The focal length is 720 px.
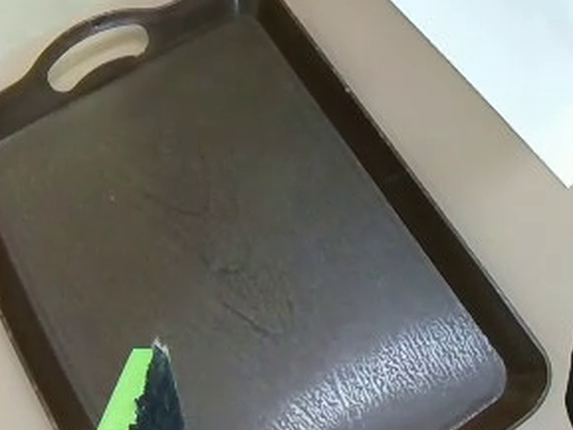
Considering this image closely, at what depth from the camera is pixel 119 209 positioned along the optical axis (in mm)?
499

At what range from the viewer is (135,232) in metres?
0.493

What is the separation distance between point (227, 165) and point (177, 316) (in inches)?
4.46

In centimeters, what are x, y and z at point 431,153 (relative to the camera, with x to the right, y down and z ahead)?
(10.5, -4.4, 51.1)

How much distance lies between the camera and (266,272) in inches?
18.96

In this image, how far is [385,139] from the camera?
48.5 cm

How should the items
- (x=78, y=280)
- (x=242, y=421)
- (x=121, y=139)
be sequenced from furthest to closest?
(x=121, y=139) > (x=78, y=280) > (x=242, y=421)

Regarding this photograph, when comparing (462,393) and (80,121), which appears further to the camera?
(80,121)

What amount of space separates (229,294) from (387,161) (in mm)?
141

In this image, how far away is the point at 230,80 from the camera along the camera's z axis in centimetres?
53.2

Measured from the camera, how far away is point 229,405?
45.1 centimetres

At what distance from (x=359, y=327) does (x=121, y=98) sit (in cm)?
24.5

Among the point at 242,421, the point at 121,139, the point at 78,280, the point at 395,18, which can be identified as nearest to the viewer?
the point at 242,421

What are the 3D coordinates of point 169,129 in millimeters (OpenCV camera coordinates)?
(-86, -61, 519)

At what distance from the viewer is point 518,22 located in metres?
0.549

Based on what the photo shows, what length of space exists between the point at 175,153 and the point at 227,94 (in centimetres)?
6.0

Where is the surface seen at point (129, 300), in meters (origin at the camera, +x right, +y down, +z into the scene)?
(-0.106, 0.059, 0.476)

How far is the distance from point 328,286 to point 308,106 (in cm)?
13.7

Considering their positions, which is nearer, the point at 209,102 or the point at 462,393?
the point at 462,393

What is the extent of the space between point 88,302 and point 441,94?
30.0 cm

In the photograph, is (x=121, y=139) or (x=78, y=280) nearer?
(x=78, y=280)

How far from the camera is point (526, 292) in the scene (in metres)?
0.474

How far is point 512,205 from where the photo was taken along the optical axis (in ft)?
1.627
